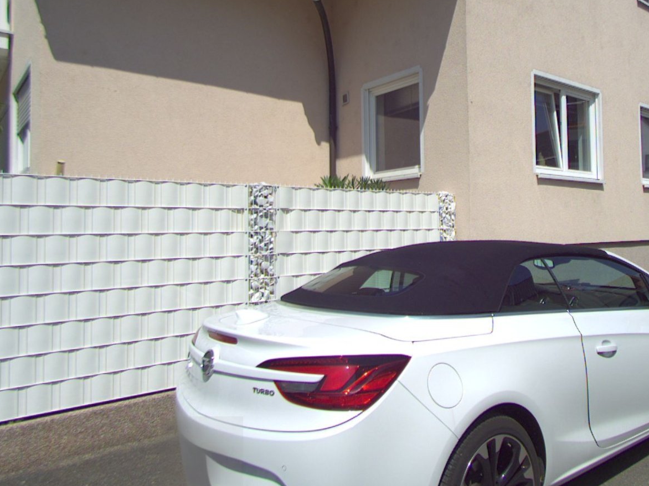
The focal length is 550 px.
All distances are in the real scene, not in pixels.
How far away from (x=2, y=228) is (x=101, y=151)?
298cm

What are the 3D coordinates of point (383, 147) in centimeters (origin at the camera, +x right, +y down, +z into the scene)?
(108, -167, 983)

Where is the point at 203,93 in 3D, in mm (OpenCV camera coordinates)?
(-1594, -1925, 7429)

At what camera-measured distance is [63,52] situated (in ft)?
21.4

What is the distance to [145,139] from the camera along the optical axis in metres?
7.03

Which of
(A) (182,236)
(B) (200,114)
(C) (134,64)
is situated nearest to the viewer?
(A) (182,236)

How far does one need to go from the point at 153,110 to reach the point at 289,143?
1.98 meters

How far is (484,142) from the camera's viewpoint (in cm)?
649

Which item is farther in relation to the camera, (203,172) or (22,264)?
(203,172)

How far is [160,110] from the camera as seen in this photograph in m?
7.14

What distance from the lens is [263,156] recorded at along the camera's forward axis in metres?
7.96

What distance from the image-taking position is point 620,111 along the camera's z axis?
8422mm

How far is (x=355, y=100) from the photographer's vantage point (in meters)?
8.13

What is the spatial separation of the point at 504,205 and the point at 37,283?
504 cm

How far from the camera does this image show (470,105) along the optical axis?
6.32 meters

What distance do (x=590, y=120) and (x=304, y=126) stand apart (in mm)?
4445

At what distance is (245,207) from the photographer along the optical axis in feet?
16.3

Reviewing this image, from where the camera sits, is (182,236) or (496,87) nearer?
(182,236)

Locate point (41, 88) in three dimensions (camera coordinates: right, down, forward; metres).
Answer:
(-3.14, -1.68, 6.40)

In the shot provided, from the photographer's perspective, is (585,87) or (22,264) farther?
(585,87)

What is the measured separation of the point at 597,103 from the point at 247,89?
17.5 ft

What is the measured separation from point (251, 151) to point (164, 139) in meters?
1.19

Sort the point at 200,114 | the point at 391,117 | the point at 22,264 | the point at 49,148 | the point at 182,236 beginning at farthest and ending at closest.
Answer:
1. the point at 391,117
2. the point at 200,114
3. the point at 49,148
4. the point at 182,236
5. the point at 22,264
